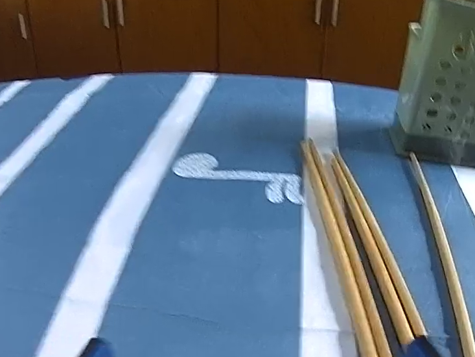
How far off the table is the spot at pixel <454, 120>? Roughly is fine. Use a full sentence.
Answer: Relative to the table, the height of the spot at pixel <454, 120> is 4 centimetres.
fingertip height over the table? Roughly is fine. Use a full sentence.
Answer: The fingertips are 5 centimetres off the table.
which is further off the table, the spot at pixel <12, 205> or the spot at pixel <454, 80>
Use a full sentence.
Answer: The one that's higher is the spot at pixel <454, 80>.
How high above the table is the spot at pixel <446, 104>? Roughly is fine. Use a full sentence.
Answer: Measured up from the table, the spot at pixel <446, 104> is at 5 centimetres.
